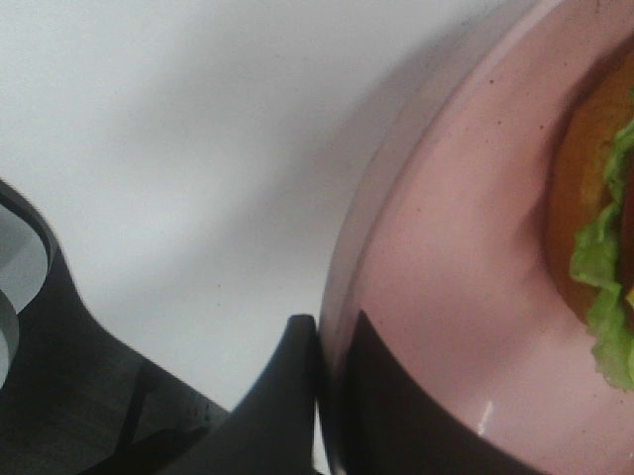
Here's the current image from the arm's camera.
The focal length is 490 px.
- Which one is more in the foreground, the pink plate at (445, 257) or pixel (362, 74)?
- The pink plate at (445, 257).
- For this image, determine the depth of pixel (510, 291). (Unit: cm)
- About 14.5 centimetres.
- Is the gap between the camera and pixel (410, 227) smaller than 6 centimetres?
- No.
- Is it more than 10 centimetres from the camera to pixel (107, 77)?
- Yes.
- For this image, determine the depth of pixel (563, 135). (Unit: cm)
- About 13.6 centimetres.
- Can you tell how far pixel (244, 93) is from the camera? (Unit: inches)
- About 7.2 inches.
